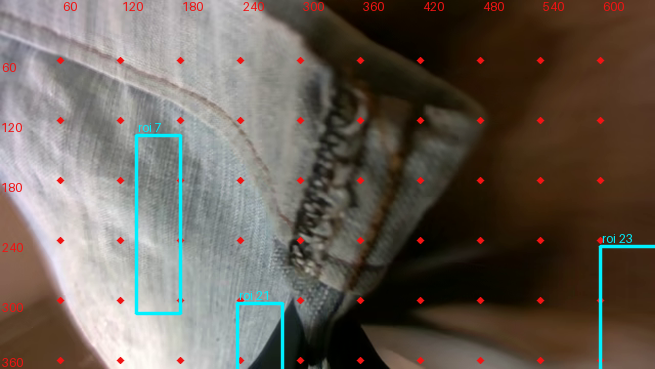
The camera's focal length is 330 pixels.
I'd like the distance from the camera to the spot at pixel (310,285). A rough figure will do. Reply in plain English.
The depth is 0.08 m.
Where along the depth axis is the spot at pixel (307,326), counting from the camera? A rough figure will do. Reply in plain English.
Around 0.07 m.
